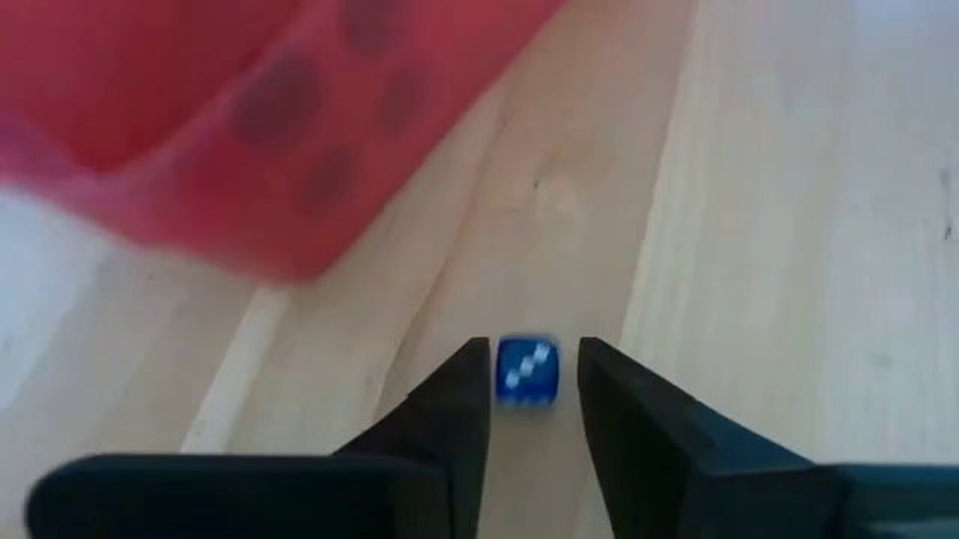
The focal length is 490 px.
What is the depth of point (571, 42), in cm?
15.9
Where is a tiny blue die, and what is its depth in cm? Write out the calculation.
Location: (526, 373)
Endpoints: (527, 336), (527, 406)
Size in the image = 406 - 336 = 70 px
Real size ~ 1.6 cm
Depth = focal length * real size / size in the image = 490 * 1.6 / 70 = 11.2 cm
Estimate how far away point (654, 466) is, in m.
0.068
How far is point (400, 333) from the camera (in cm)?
12.8
